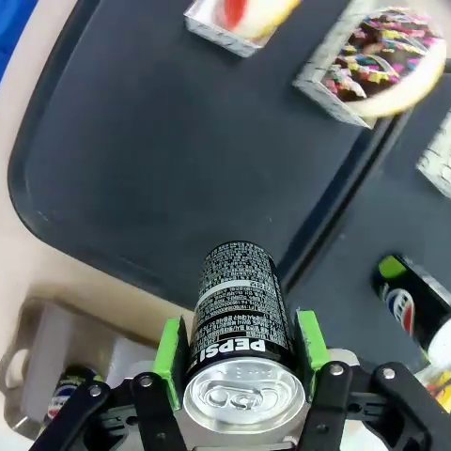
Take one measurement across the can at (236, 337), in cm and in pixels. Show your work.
Real size ≈ 4.2 cm
Opposite edges: (192, 332), (292, 344)
Size in pixels = √((292 − 192)² + (344 − 332)²) = 101 px
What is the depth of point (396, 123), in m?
0.266
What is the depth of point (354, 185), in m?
0.284
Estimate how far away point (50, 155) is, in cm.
24.9
